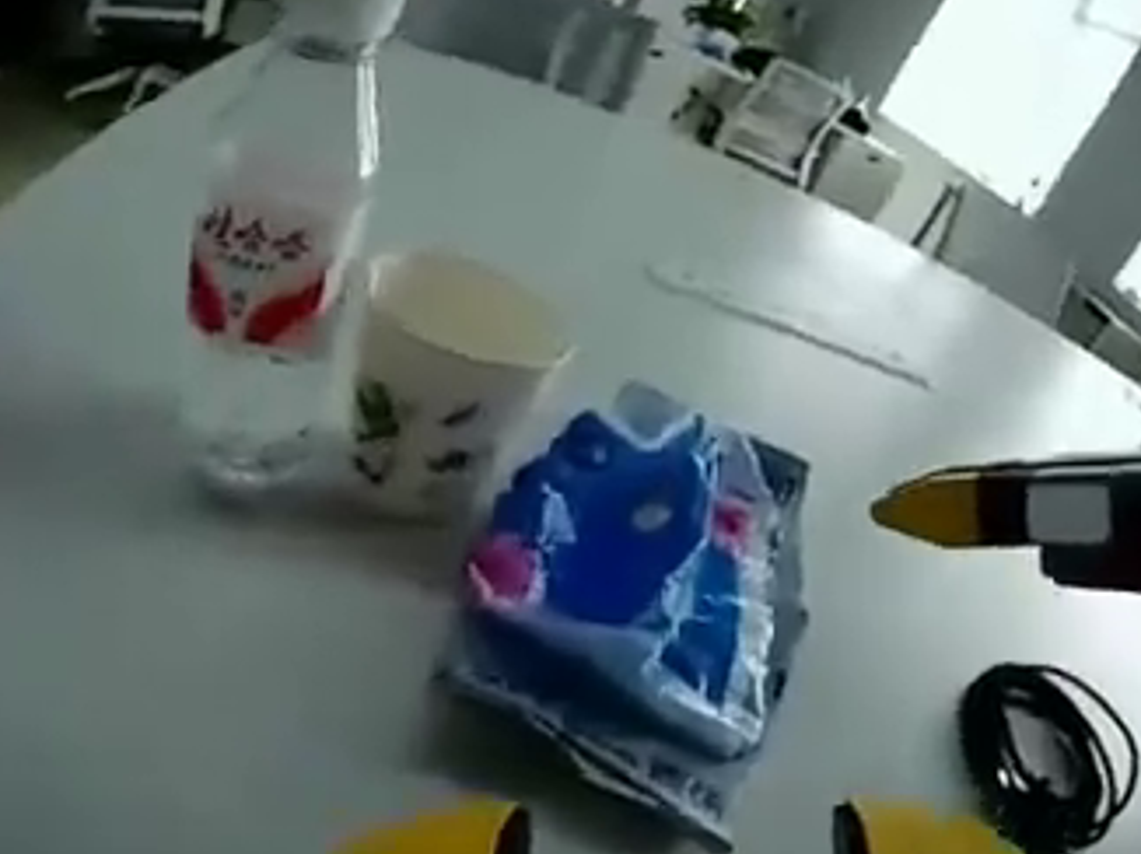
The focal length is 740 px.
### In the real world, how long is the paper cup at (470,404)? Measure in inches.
About 4 inches.

